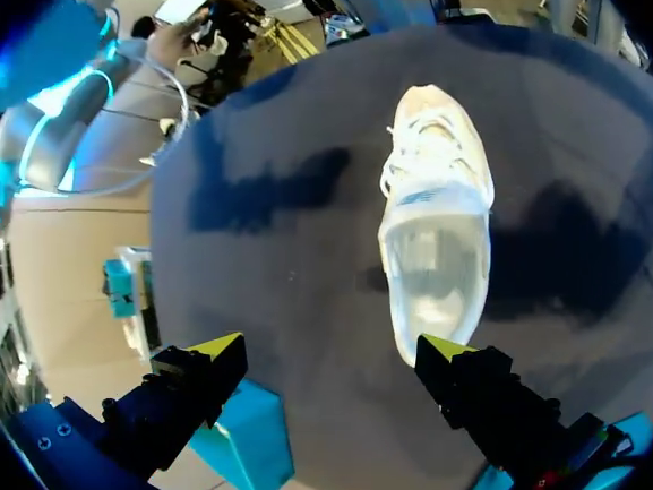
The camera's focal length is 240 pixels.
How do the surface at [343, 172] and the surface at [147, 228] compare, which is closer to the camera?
surface at [343, 172]
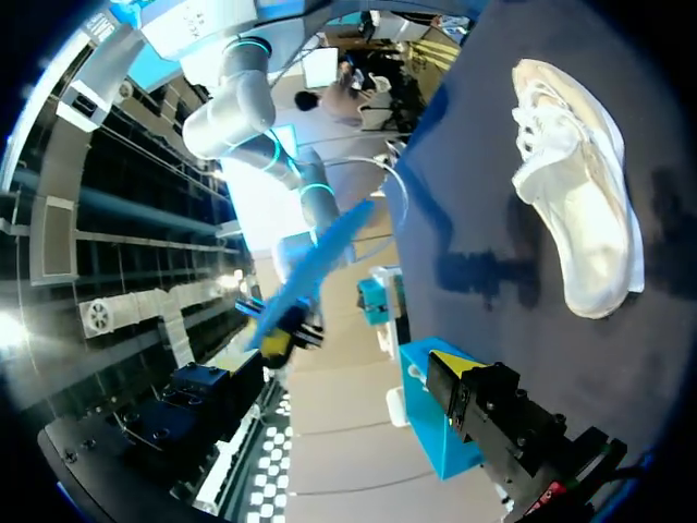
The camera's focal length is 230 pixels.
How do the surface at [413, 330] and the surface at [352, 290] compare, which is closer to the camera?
surface at [413, 330]
